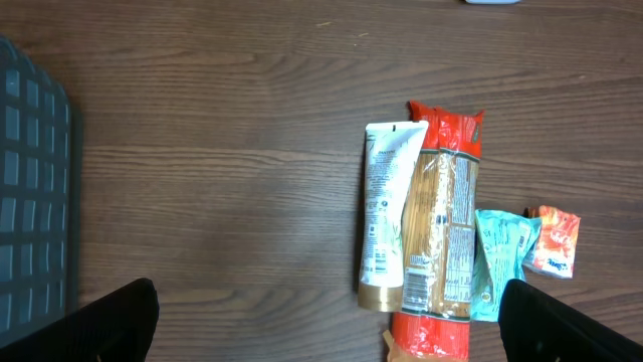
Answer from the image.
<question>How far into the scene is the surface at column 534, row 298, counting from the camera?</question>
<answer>Close to 7.5 cm.</answer>
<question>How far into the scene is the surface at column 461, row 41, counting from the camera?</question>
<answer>Close to 43.4 cm.</answer>
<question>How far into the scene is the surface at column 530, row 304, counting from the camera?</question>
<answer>Close to 7.5 cm.</answer>
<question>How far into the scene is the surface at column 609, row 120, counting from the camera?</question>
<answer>Close to 43.7 cm.</answer>
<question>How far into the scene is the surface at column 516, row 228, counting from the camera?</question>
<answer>Close to 37.3 cm.</answer>
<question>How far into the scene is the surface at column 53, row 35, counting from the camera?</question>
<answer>Close to 38.9 cm.</answer>
